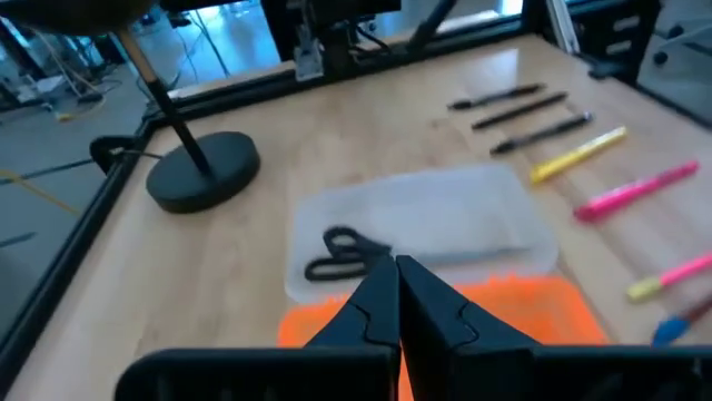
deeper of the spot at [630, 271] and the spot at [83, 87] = spot at [83, 87]
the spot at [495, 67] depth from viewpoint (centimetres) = 59
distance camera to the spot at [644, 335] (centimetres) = 25
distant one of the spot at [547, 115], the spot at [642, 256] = spot at [547, 115]
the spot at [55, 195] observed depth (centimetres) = 219
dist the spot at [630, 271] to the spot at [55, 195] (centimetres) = 282
